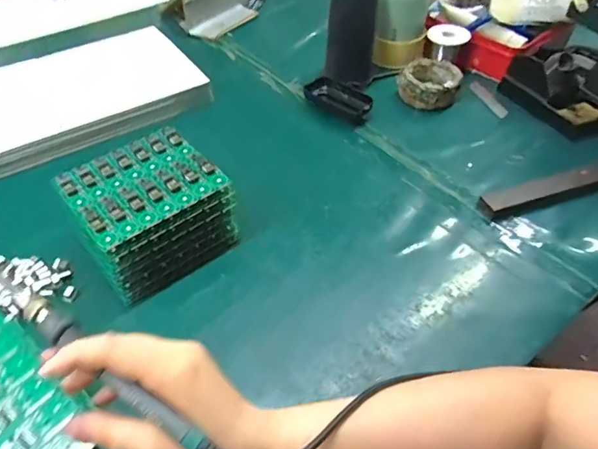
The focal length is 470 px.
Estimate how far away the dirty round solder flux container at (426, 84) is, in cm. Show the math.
Edge pixels: (397, 78), (463, 78)
True span ≈ 10.3 cm
Apparent span = 463 - 397 = 66 px
Depth = focal length · true span / apparent span = 470 · 10.3 / 66 = 73.3 cm
